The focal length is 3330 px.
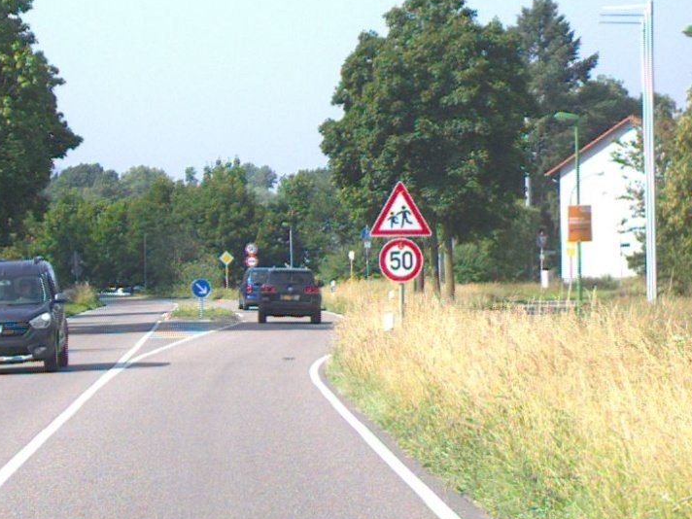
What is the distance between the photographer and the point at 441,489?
23676 mm

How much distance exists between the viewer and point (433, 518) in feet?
68.5

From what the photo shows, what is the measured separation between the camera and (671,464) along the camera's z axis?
1540 cm

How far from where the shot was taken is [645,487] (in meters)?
17.7

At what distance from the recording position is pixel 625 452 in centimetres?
1809

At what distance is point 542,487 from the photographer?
2128cm
